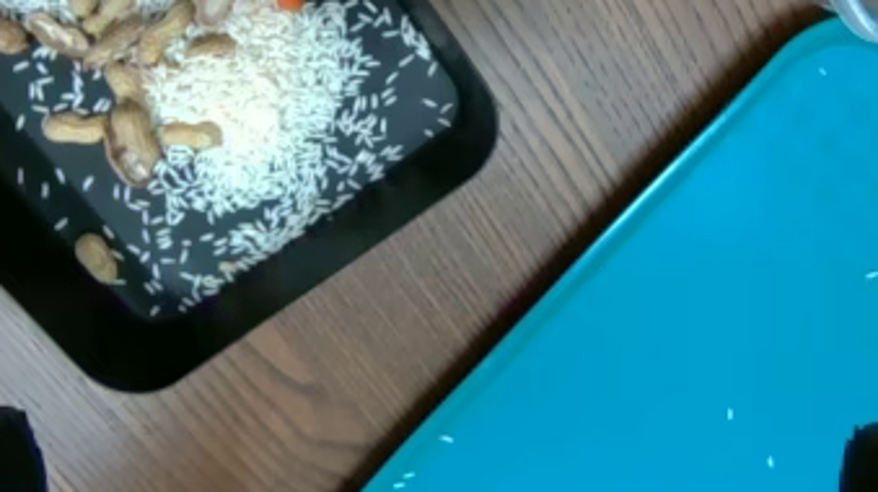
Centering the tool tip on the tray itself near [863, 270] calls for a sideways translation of 19.2 cm to the right.
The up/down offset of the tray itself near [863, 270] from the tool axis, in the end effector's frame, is 14.2 cm down.
